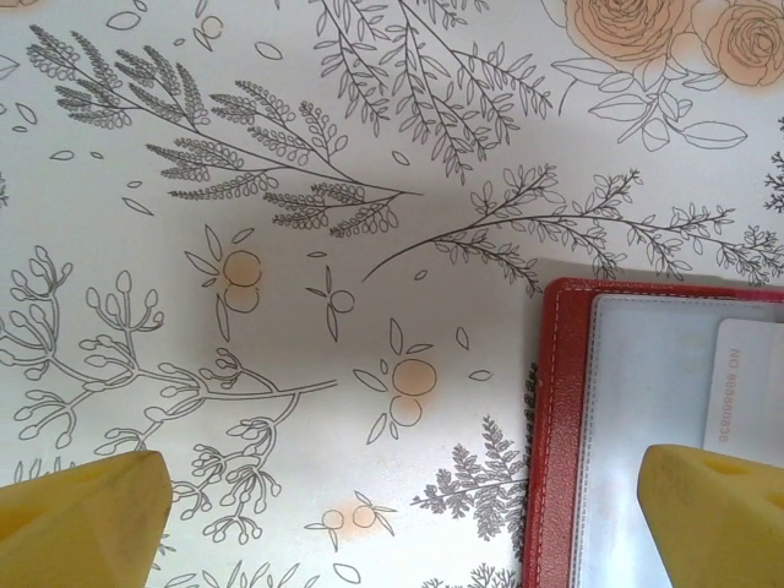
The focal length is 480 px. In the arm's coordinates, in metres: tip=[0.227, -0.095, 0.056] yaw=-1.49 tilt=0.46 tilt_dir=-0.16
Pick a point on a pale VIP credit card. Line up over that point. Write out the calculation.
Pale VIP credit card: pixel (744, 428)
Spot straight below the gripper: (386, 411)
Gap right in the image ≈ 0.105 m
Gap up in the image ≈ -0.007 m
Image right, in the arm's axes = (cos(yaw), sin(yaw)) = (cos(-1.49), sin(-1.49)) = (0.081, -0.997)
Image up, in the arm's axes = (-sin(yaw), cos(yaw)) = (0.997, 0.081)
Move = gap right * image right + gap up * image up = 0.105 * (0.081, -0.997) + (-0.007) * (0.997, 0.081) = (0.002, -0.105) m
New position = tip + move = (0.227, -0.095) + (0.002, -0.105) = (0.229, -0.200) m
Length of the move = sqrt(0.002^2 + (-0.105)^2) = 0.105 m
Already lined up (within 0.02 m)? 0.105 >= 0.02, so no
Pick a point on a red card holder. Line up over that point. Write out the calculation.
Red card holder: pixel (567, 311)
Spot straight below the gripper: (386, 411)
Gap right in the image ≈ 0.053 m
Gap up in the image ≈ 0.028 m
Image right, in the arm's axes = (cos(yaw), sin(yaw)) = (cos(-1.49), sin(-1.49)) = (0.081, -0.997)
Image up, in the arm's axes = (-sin(yaw), cos(yaw)) = (0.997, 0.081)
Move = gap right * image right + gap up * image up = 0.053 * (0.081, -0.997) + 0.028 * (0.997, 0.081) = (0.032, -0.051) m
New position = tip + move = (0.227, -0.095) + (0.032, -0.051) = (0.259, -0.146) m
Length of the move = sqrt(0.032^2 + (-0.051)^2) = 0.060 m
Already lined up (within 0.02 m)? 0.060 >= 0.02, so no
